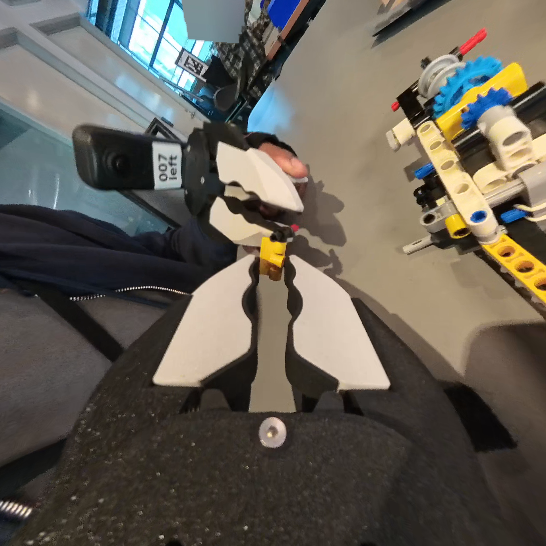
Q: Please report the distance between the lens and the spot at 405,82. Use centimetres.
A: Approximately 19.9 centimetres.
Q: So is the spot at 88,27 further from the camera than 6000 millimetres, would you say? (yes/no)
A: No.
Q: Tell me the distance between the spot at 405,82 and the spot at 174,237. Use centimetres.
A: They're about 36.9 centimetres apart.
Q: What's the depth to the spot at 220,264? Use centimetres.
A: I'd say 36.4 centimetres.
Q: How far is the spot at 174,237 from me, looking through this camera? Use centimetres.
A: Roughly 40.4 centimetres from the viewpoint.
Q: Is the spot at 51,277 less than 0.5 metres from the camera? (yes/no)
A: Yes.
